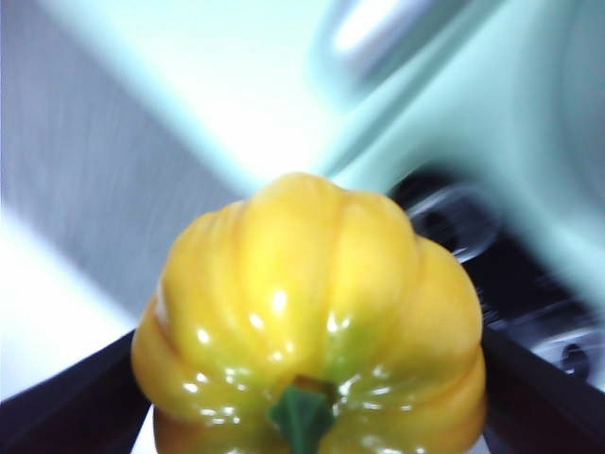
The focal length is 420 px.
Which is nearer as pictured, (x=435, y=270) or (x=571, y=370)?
(x=435, y=270)

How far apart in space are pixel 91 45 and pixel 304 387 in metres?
0.267

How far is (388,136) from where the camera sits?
0.198 m

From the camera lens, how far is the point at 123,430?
9.8 cm

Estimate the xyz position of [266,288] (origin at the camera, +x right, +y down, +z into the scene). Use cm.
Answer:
(-0.8, 1.2, 7.9)

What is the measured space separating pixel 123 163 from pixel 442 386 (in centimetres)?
25.2

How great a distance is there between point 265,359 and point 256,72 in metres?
0.123

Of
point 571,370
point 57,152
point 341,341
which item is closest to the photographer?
point 341,341

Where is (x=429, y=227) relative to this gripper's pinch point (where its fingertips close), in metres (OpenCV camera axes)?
(0.056, -0.029, 0.079)

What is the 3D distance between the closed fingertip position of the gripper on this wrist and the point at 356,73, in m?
0.094

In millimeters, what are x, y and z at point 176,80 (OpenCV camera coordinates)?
(-54, -59, 174)

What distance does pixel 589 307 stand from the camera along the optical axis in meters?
0.203

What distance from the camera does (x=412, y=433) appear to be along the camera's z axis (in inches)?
3.12

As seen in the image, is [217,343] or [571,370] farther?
[571,370]

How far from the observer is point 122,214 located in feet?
0.926

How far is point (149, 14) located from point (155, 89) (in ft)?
0.092

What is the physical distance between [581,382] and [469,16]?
14.6 cm

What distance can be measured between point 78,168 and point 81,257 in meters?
0.060

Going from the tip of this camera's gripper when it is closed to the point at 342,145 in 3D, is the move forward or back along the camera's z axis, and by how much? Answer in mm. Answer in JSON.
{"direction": "forward", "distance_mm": 51}

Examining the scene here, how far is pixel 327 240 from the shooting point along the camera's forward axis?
8.3 centimetres

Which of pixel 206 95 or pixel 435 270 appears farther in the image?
pixel 206 95

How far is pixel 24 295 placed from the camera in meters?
0.304

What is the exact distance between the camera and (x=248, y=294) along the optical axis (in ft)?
0.262

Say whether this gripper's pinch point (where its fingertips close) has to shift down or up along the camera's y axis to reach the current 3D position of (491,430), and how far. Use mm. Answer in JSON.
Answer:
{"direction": "down", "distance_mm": 18}

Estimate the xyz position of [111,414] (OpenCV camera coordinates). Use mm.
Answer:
(-43, 41, 92)

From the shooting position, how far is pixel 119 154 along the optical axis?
10.80 inches

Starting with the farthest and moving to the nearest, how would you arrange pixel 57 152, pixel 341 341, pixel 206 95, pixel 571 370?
1. pixel 57 152
2. pixel 571 370
3. pixel 206 95
4. pixel 341 341
